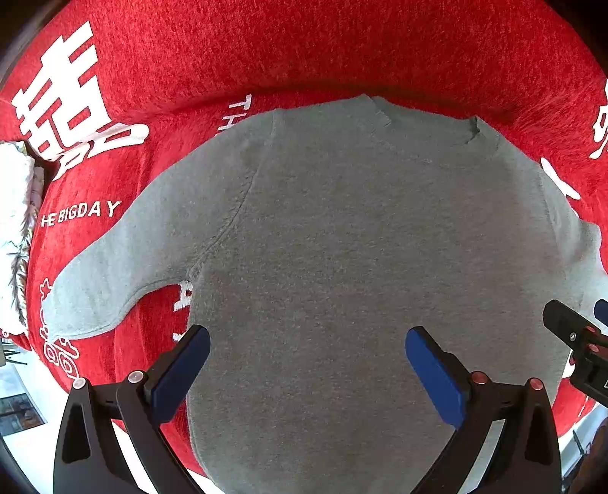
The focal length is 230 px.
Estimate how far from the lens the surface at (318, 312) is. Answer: about 166mm
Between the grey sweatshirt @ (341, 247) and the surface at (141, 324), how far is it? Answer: about 208mm
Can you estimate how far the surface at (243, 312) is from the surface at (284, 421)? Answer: about 91mm
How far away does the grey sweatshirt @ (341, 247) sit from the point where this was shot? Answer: about 175mm
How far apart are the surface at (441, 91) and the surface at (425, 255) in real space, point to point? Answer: about 188mm
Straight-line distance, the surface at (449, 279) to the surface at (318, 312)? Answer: about 107mm
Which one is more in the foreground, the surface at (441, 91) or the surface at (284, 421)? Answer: the surface at (284, 421)
